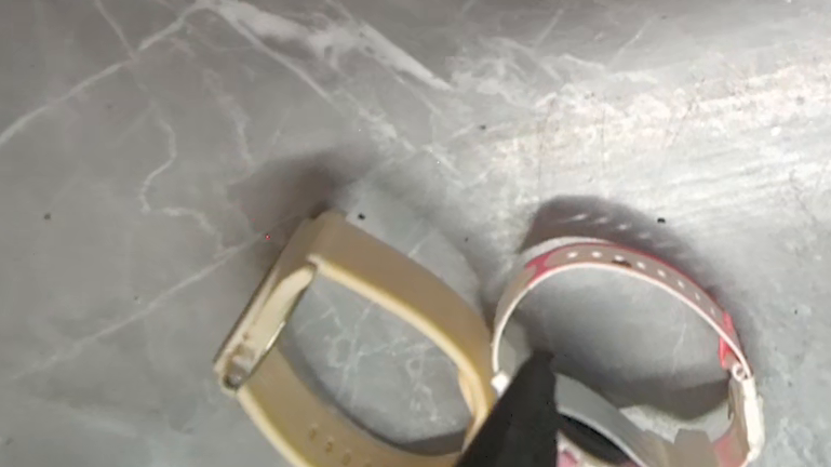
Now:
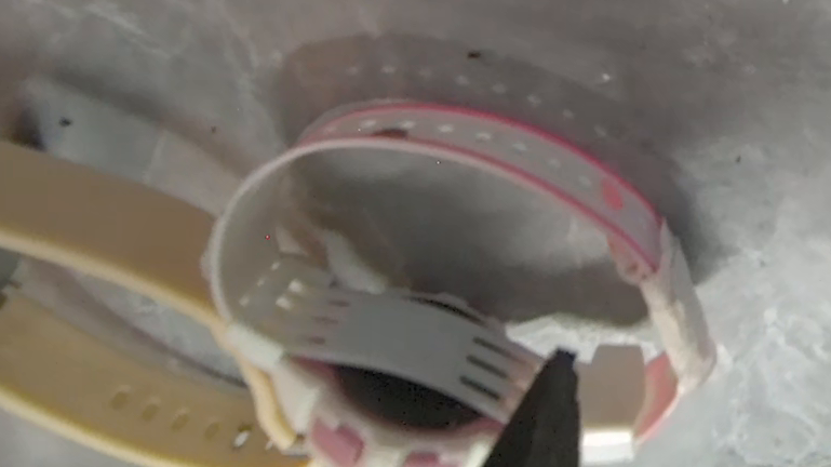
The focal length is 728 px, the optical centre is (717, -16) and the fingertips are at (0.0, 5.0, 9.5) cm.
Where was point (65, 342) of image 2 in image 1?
[287, 381]
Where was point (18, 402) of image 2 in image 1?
[264, 423]
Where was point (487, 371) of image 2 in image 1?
[626, 431]
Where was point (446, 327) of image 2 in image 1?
[598, 399]
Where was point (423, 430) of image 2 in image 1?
[605, 460]
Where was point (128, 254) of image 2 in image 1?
[435, 316]
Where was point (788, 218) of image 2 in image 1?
[813, 355]
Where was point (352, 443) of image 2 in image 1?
[571, 462]
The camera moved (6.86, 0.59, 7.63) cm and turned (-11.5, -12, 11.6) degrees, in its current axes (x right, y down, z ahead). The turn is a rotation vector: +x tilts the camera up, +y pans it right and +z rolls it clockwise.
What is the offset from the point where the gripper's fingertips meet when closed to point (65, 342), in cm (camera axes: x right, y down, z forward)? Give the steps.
Match in image 1: (287, 381)
Lens distortion: small
With the camera's turn undone = (287, 381) rotated by (11.5, 12, -11.6) degrees = (557, 236)
Parallax in x = 557 - 65 = 492 px
Pixels from centre = 557 - 717 = -160 px
Depth = (focal length × move right - pixels from centre × move ahead) / parallax = (728 × 6.86 - (-160) × 7.63) / 492 = (4994.08 - (-1220.8)) / 492 = 6214.88 / 492 = 12.6 cm
Right of the camera ≈ -11.3 cm
Down from the camera ≈ 5.8 cm
From the fingertips = (right, down, depth) - fingertips = (-11.3, 5.8, 12.6) - (0.0, 5.0, 9.5) = (-11.3, 0.8, 3.1) cm
Would closing now pinch that exact spot? no
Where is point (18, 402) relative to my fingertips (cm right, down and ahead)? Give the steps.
Match in image 1: (264, 423)
Lens distortion: small
With the camera's turn undone = (264, 423) rotated by (11.5, 12, -11.6) degrees = (548, 269)
Parallax in x = 548 - 18 = 530 px
Pixels from centre = 548 - 717 = -169 px
Depth = (focal length × move right - pixels from centre × move ahead) / parallax = (728 × 6.86 - (-169) × 7.63) / 530 = (4994.08 - (-1289.47)) / 530 = 6283.55 / 530 = 11.9 cm
Right of the camera ≈ -11.4 cm
Down from the camera ≈ 6.5 cm
From the fingertips = (right, down, depth) - fingertips = (-11.4, 6.5, 11.9) - (0.0, 5.0, 9.5) = (-11.4, 1.5, 2.4) cm
Would closing now pinch that exact spot? no
